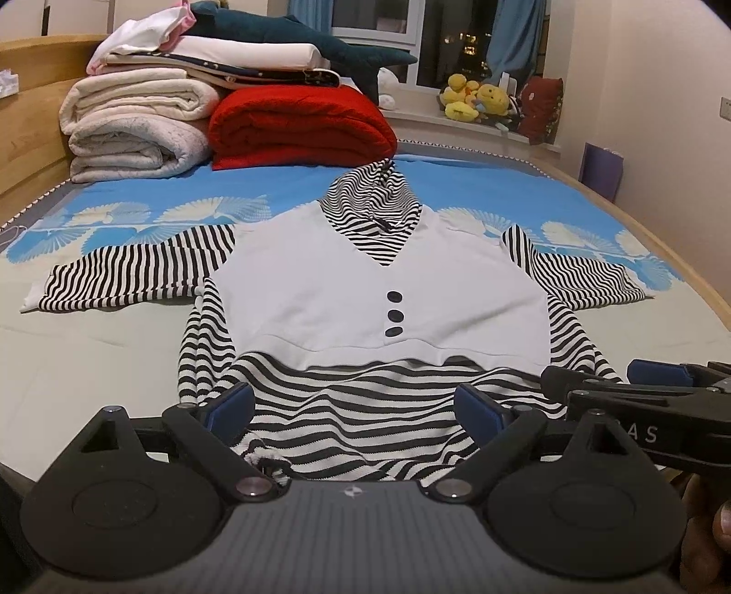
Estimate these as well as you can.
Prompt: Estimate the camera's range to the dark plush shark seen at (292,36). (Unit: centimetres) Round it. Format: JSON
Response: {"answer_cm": 84}

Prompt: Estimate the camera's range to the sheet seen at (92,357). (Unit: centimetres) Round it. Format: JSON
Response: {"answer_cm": 31}

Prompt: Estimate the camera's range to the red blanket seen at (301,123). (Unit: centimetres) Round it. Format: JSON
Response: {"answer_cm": 85}

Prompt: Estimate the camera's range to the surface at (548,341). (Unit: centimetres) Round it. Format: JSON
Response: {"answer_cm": 39}

